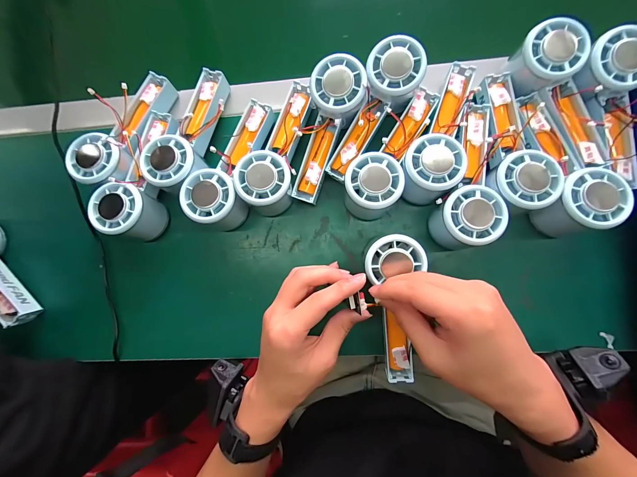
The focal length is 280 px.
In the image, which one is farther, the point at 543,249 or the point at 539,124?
the point at 543,249

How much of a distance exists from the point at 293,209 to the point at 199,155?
127 mm

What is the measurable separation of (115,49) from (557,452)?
3.519 ft

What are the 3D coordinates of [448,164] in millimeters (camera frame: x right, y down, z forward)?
(123, -70, 267)

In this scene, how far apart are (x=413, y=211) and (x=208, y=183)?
0.745ft

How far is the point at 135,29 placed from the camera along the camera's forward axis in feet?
2.399

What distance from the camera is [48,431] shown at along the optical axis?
29.0cm

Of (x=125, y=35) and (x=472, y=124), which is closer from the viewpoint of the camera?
(x=472, y=124)

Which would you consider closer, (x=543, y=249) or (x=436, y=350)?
(x=436, y=350)

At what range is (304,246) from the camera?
1.098 feet

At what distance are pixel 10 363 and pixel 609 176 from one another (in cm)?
61.4

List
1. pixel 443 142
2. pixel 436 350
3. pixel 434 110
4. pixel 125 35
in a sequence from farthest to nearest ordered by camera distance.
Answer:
1. pixel 125 35
2. pixel 434 110
3. pixel 443 142
4. pixel 436 350

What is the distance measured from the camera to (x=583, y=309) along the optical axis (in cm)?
31.3

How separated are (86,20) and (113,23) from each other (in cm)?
6.2

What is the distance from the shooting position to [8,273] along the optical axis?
1.141 ft

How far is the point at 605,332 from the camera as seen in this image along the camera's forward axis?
0.303 meters

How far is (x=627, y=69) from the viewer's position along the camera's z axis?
0.866 feet

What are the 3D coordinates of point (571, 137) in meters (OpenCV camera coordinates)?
(0.254, -0.102, 0.284)

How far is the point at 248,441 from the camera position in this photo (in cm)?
25.2

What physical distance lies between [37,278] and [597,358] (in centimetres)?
61.2

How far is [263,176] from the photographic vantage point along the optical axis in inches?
11.11

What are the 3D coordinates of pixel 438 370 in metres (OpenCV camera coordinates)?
(0.088, 0.096, 0.206)

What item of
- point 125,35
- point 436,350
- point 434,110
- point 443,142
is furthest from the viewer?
point 125,35
